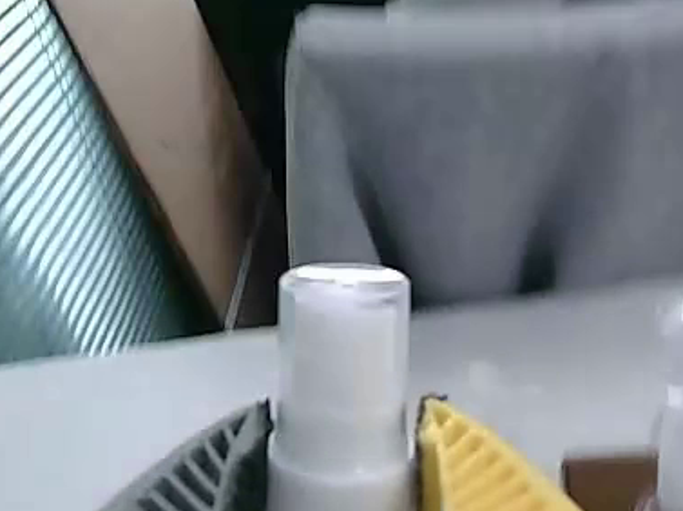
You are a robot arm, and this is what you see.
Report the depth value at the spot at <384, 296>. No need to be exact. Reply in plain English.
11 cm from the camera.

What's the distance from my viewpoint to the spot at <317, 191>? No need to be exact. Reply in plain English.
Depth: 55 cm.

In this picture, how far from the camera is the spot at <252, 303>? No need to be exact. Reply in plain English.
Its depth is about 164 cm.

Distance from camera to the spot at <73, 28> minus distance to the spot at <571, 252>: what is it? No need to be exact. Reply in plain English.
57 cm farther.

What's the distance to the spot at <205, 415> from the camera position? No need to be exact. Reply in plain English.
Approximately 53 cm.

More than 100 cm between the camera and the spot at <410, 48>? Reply YES or NO.
NO

